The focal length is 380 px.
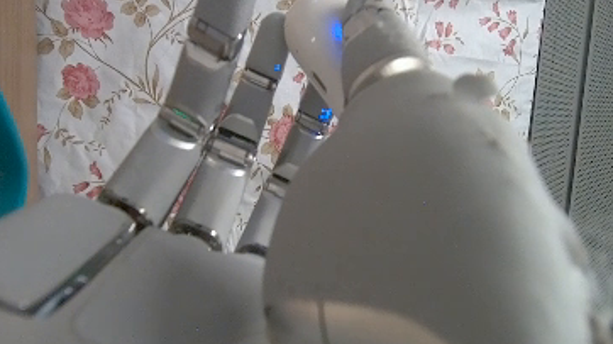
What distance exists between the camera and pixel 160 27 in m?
0.546

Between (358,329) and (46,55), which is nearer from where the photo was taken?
(358,329)

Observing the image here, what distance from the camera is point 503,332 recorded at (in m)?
0.045

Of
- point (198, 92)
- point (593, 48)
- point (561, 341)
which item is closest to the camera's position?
point (561, 341)

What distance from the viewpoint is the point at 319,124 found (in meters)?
0.143

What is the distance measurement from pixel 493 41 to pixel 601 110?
912 mm

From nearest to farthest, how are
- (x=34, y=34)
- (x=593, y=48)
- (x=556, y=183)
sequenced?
(x=34, y=34) < (x=593, y=48) < (x=556, y=183)

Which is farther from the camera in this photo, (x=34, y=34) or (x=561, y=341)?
(x=34, y=34)

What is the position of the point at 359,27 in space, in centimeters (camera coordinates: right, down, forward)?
(1.4, -3.7, 10.3)

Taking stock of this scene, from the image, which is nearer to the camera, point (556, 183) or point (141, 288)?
point (141, 288)

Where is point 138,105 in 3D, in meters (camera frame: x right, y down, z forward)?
(-0.256, -0.093, 0.555)

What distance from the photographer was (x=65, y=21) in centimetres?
50.7

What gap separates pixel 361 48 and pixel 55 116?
571 mm

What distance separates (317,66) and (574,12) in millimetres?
1710

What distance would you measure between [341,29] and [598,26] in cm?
164.2

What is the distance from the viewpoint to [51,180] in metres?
0.533

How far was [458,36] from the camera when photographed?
2.283 feet

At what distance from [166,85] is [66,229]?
0.537m

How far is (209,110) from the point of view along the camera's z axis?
0.109 metres

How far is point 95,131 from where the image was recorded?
21.40 inches

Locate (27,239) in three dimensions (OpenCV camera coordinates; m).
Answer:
(-0.049, 0.011, 0.064)

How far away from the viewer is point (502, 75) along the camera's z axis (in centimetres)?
73.1

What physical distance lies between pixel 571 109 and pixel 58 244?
1.731 m
